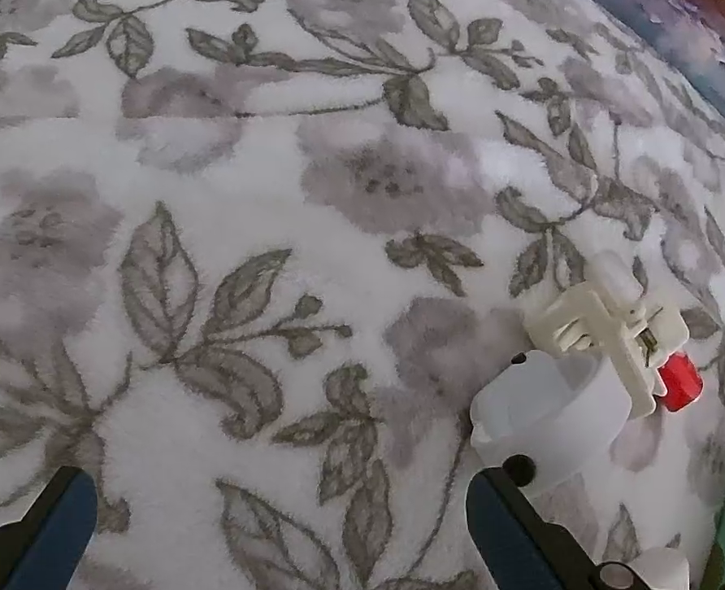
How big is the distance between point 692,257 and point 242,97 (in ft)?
0.78

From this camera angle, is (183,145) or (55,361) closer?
(55,361)

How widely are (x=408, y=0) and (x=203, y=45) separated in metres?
0.11

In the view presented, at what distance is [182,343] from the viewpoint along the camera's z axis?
14.8 cm

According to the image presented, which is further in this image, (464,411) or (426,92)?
(426,92)

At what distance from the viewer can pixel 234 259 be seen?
161mm

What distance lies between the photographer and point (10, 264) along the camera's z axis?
0.453 ft

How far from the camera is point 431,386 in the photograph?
16.7 cm

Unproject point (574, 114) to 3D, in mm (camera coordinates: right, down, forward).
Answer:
(114, -95, 235)

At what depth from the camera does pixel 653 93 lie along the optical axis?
0.899ft

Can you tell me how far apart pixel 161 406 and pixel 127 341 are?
24 mm

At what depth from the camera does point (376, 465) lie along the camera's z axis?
154mm

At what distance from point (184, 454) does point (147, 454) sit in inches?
0.46

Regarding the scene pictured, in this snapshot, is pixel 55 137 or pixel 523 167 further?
pixel 523 167

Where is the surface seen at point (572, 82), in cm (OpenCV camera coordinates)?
(12.2, -11.9, 24.7)

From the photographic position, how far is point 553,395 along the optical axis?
0.14 metres

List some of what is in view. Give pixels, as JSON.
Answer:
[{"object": "white band", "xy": [545, 408]}]

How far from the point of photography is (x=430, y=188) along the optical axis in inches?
7.53
